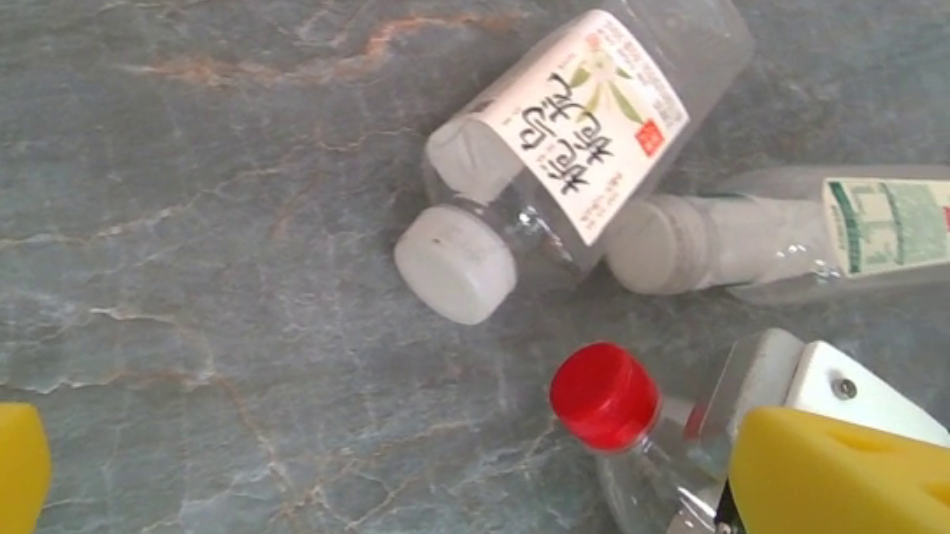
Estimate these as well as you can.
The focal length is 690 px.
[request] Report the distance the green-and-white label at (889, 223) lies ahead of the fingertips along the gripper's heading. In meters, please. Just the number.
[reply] 0.197
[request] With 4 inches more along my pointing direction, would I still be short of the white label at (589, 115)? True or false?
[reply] true
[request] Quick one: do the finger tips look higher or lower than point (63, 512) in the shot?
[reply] higher
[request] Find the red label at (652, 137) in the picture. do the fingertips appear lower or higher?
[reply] lower
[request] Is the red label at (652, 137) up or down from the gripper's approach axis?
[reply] down
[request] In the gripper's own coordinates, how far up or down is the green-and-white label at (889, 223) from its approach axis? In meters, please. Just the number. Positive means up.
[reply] -0.075
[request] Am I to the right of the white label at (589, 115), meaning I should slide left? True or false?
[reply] false
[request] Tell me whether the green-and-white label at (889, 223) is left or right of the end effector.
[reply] right
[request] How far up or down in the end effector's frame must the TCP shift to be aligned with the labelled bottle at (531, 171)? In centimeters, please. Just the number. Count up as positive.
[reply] -2.6
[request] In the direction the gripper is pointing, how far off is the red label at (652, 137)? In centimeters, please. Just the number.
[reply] 17.6
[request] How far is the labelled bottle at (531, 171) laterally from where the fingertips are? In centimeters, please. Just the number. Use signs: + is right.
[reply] 4.8
